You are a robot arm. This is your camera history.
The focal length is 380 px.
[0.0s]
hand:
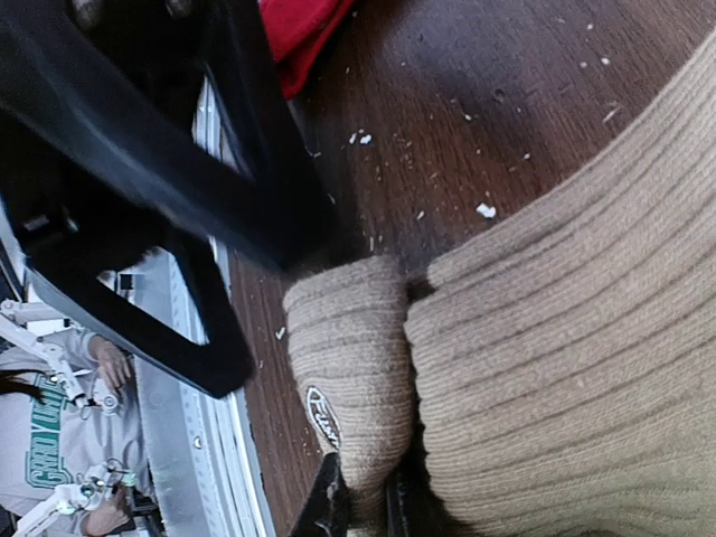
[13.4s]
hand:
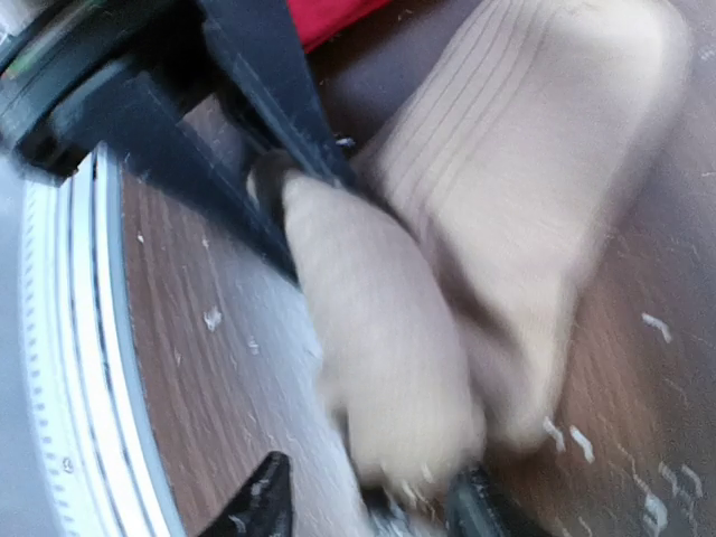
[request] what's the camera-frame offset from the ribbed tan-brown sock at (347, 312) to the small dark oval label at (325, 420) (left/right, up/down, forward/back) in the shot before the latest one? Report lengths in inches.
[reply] Left by 0.2 in, down by 1.0 in, forward by 0.1 in.
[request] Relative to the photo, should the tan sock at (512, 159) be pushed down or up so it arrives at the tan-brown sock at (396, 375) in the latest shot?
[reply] Down.
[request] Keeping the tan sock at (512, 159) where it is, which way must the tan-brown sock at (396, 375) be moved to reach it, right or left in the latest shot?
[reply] Right.
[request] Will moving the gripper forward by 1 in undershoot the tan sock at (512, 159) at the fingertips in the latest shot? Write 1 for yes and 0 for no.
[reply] 1
